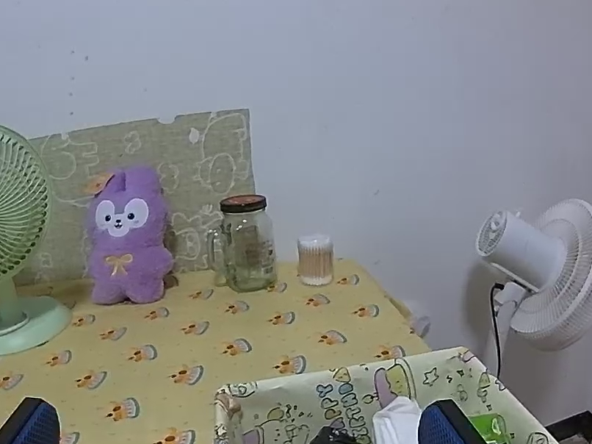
> Suppose the image is cut in two down the middle and only the right piece is saved. Is the purple plush toy in the saved piece?
a. yes b. no
b.
> Is the left half of the image free of the purple plush toy?
a. no b. yes
a.
> If you were aiming the camera, would you swing it left or right to put the white floor fan dead centre?
a. left b. right
b.
